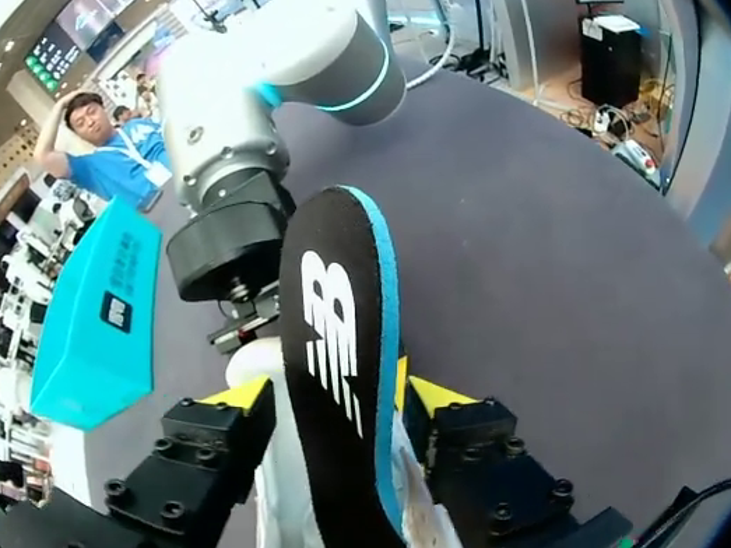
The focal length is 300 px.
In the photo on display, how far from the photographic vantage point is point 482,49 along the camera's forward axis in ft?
5.526

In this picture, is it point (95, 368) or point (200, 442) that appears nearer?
point (200, 442)

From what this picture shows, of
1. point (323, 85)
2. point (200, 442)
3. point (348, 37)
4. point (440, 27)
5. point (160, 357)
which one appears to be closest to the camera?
point (200, 442)

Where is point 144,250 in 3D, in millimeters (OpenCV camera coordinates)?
(-405, -41, 434)

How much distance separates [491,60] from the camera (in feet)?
5.229

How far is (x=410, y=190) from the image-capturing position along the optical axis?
1.013 feet

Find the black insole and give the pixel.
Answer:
[330, 302]

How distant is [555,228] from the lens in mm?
225

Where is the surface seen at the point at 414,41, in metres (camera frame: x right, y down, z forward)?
(0.579, -2.434, 2.379)

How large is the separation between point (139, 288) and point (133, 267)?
42mm

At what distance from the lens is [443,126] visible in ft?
1.124

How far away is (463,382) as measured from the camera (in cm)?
20.0

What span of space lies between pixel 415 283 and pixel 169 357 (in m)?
0.330

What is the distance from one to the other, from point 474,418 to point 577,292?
0.608 ft

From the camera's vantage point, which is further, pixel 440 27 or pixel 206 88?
pixel 440 27

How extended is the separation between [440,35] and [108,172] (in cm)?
313.6

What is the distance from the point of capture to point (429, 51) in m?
2.142

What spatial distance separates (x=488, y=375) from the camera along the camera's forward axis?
19.5cm
